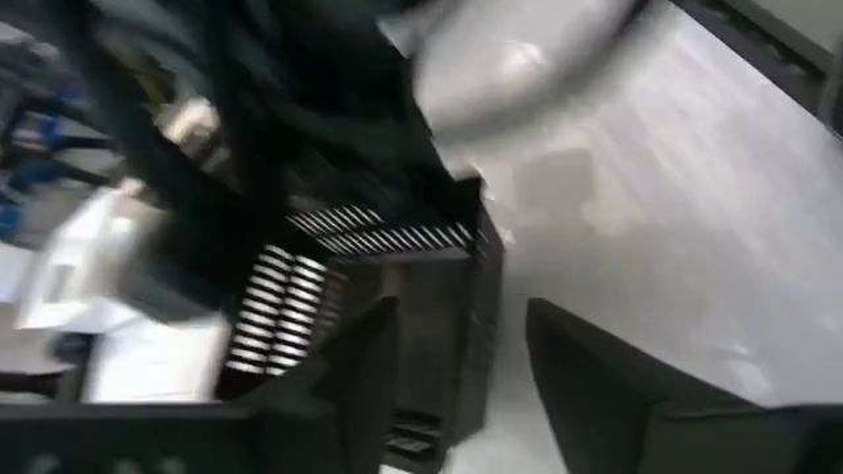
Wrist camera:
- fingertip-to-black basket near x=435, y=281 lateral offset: 0.4 centimeters left
